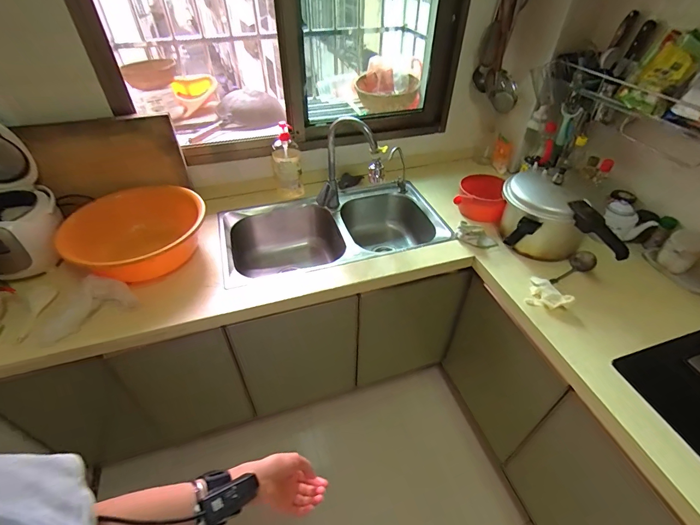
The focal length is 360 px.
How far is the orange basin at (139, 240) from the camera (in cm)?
102.6
